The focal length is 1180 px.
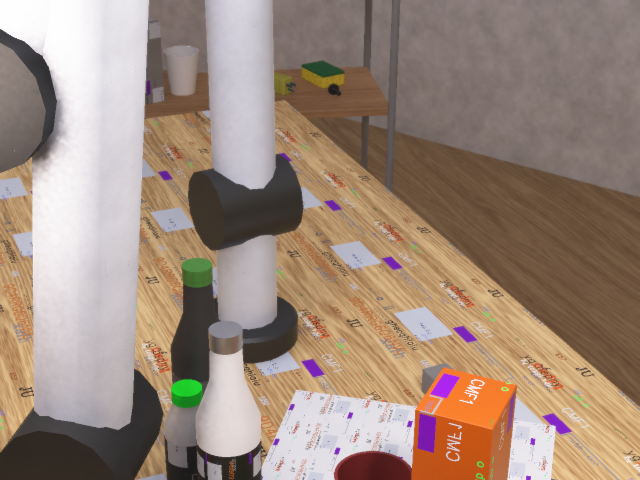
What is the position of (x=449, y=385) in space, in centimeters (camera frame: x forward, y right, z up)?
(100.3, 11.0, -12.4)

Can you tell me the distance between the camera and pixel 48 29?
0.81 meters

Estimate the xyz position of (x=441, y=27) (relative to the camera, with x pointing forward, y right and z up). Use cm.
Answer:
(364.3, 37.6, 65.8)

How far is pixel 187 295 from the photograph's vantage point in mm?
1149

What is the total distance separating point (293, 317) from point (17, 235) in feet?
1.65

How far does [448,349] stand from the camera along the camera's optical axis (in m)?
1.45

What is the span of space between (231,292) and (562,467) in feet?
1.42

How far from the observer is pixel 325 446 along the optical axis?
4.164ft

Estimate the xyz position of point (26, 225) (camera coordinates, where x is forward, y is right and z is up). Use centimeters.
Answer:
(174.9, -43.6, 2.2)

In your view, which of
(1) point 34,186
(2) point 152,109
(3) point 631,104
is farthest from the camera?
(3) point 631,104

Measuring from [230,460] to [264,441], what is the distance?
0.21 m

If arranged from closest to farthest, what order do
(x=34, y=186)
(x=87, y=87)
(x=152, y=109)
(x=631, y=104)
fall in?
(x=87, y=87) < (x=34, y=186) < (x=152, y=109) < (x=631, y=104)

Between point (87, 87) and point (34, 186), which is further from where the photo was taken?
point (34, 186)

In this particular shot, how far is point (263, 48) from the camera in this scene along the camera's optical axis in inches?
50.40

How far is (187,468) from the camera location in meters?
1.15

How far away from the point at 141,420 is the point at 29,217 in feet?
2.75

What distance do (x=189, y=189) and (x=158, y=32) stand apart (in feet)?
3.45

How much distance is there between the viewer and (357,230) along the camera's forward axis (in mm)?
1745

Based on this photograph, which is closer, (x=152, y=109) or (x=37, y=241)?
(x=37, y=241)

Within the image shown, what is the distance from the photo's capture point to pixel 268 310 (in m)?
1.42

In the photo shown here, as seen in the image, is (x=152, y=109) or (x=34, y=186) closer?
(x=34, y=186)

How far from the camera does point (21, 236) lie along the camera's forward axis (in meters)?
1.72

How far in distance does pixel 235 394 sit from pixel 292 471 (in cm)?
21.2
